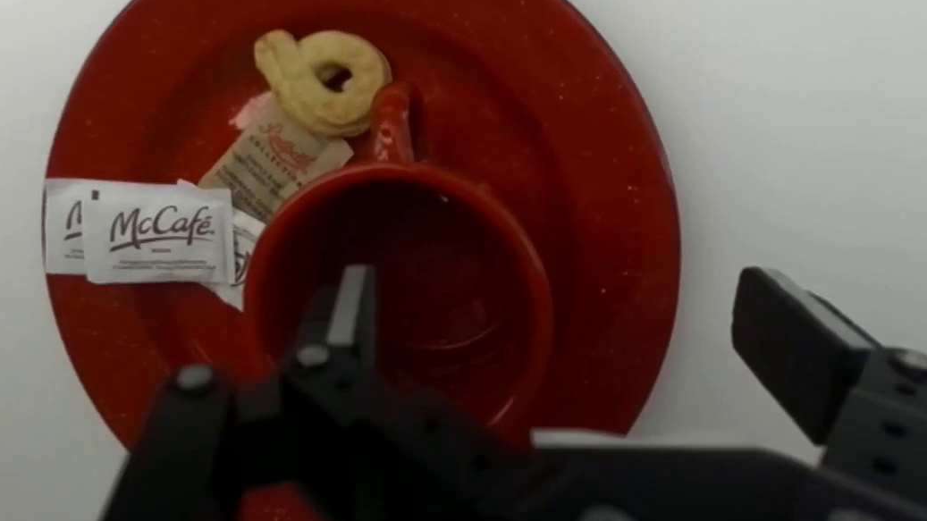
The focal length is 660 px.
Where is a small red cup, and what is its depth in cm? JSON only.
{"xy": [393, 215], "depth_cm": 27.3}
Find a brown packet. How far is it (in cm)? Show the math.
Pixel: (278, 157)
Edge pixels: (247, 213), (302, 126)
Size in pixels = √((302 − 247)² + (213 − 126)²) = 103 px
Actual size ≈ 4.6 cm
Distance from the camera = focal length × actual size ÷ size in pixels = 660 × 4.6 ÷ 103 = 29.5 cm
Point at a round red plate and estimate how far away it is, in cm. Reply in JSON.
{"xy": [532, 121], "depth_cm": 25.1}
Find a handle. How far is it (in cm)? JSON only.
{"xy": [393, 150], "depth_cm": 20.4}
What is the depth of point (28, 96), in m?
0.30
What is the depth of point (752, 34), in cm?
24.0
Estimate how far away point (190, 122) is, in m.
0.28
